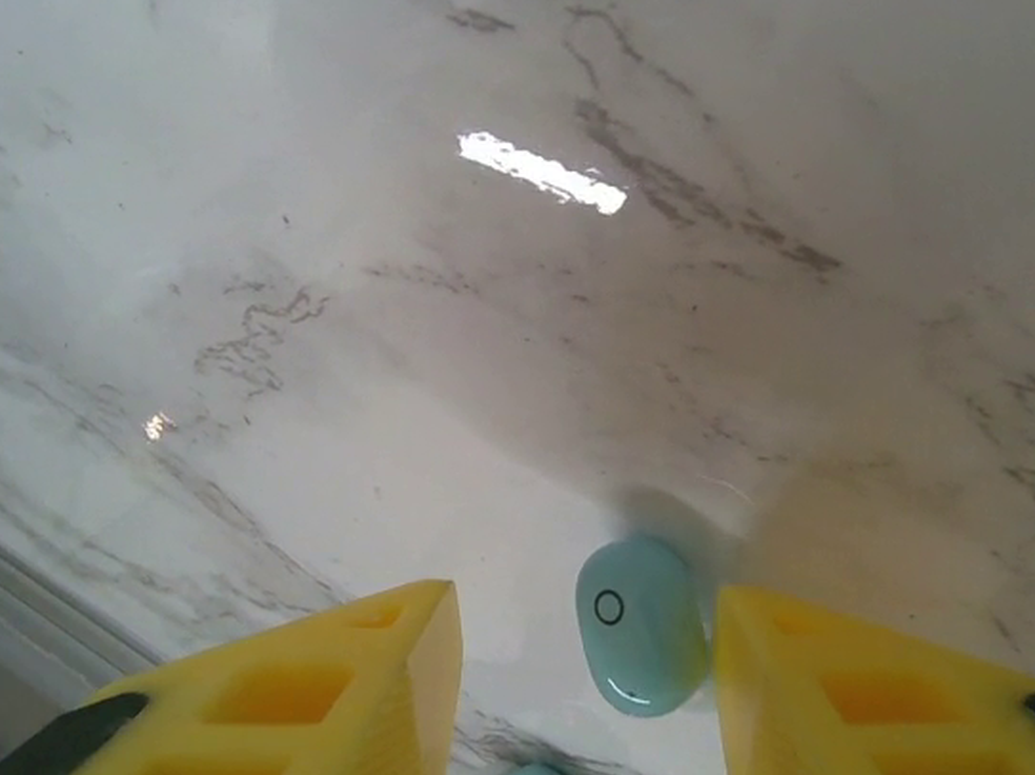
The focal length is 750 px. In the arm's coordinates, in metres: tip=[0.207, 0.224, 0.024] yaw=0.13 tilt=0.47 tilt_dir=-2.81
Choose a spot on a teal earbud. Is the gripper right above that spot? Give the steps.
Teal earbud: pixel (641, 625)
Going straight down, the gripper lands at: (608, 583)
Gap right in the picture ~ 0.006 m
Gap up in the picture ~ -0.004 m
Picture right, in the arm's axes = (cos(yaw), sin(yaw)) = (cos(0.13), sin(0.13)) = (0.992, 0.130)
Picture up, in the arm's axes = (-sin(yaw), cos(yaw)) = (-0.130, 0.992)
Move = gap right * picture right + gap up * picture up = 0.006 * (0.992, 0.130) + (-0.004) * (-0.130, 0.992) = (0.006, -0.003) m
New position = tip + move = (0.207, 0.224) + (0.006, -0.003) = (0.213, 0.221) m
Distance to move = sqrt(0.006**2 + (-0.003)**2) = 0.007 m
Lined up (within 0.02 m)? 0.007 < 0.02, so yes
